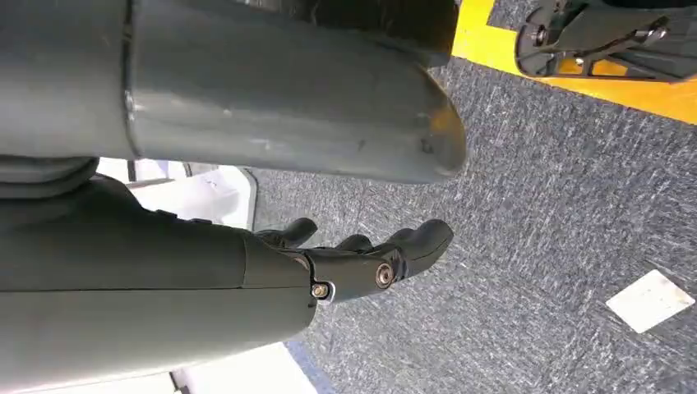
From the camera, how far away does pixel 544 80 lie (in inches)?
20.57

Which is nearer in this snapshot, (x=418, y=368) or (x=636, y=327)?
(x=636, y=327)

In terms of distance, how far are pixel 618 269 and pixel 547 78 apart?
289mm

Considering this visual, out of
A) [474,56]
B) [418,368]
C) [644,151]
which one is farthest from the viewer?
[418,368]

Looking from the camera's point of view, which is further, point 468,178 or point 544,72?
point 468,178

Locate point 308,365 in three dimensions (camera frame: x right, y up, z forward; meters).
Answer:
(-0.132, -0.543, 1.156)

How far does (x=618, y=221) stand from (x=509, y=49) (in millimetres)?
299

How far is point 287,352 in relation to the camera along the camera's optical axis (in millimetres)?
1251

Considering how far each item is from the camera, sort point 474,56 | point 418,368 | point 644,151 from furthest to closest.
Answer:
point 418,368
point 474,56
point 644,151

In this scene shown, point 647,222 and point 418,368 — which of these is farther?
point 418,368

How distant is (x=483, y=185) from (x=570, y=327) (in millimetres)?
259

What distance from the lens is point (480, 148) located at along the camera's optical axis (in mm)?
614

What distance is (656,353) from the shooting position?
469 millimetres

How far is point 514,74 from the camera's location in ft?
1.818

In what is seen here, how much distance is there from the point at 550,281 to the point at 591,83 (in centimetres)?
29.9

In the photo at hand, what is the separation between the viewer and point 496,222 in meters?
0.610

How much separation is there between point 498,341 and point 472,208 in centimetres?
24.6

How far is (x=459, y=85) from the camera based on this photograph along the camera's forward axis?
62.7 centimetres

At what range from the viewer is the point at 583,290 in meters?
0.522

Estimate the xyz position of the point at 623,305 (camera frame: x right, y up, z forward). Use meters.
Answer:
(0.379, -0.147, 0.486)

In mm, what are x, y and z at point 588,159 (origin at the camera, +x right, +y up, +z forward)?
(336, 56, 495)

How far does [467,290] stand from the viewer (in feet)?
2.197

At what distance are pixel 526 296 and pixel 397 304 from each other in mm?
302
